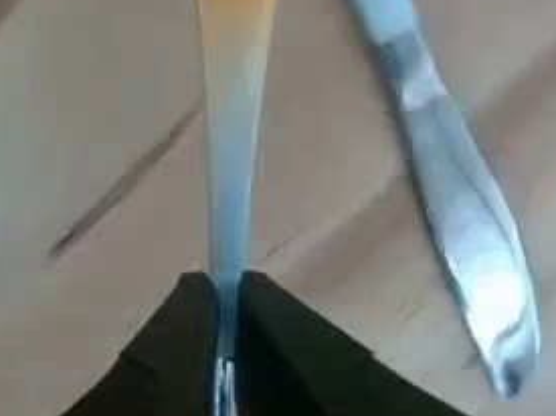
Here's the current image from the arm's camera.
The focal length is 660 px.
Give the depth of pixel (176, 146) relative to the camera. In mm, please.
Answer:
I'd estimate 122 millimetres.
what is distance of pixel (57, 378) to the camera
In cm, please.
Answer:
Close to 14.6 centimetres.
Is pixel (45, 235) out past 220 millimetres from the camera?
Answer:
no
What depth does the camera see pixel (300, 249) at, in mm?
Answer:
Its depth is about 149 millimetres.
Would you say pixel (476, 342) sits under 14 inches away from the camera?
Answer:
yes
